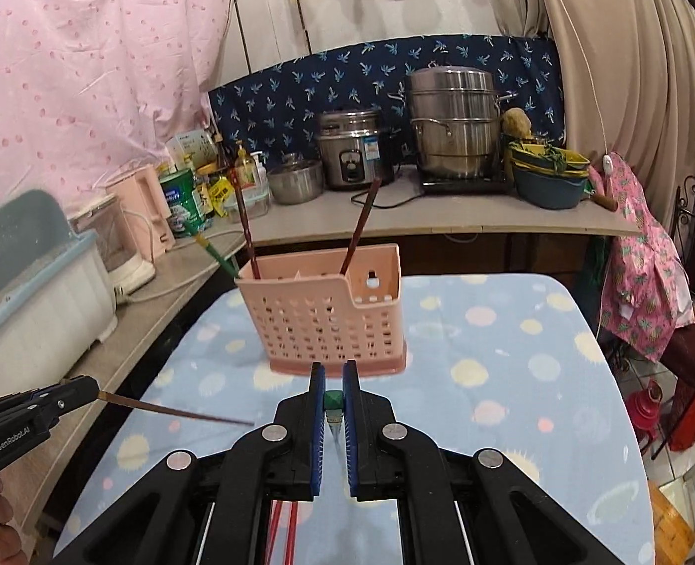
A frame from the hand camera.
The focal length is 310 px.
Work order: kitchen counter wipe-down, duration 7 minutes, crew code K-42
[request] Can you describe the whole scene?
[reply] A black two-jawed gripper is held over a table with a light blue, spotted cloth, where a pink basket with holes in it stands. Behind the table, a counter holds metal pots, bottles and bowls against a dark blue patterned cloth. Pink and beige curtains hang on either side.
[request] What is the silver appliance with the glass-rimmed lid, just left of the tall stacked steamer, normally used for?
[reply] Cooking rice
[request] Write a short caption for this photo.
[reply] A robotic gripper reaches over a polka-dot tablecloth in a home kitchen.
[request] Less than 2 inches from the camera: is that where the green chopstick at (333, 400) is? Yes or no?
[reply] No
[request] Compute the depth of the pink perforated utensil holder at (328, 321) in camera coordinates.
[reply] 13.4 inches
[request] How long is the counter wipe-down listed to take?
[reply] 7 minutes
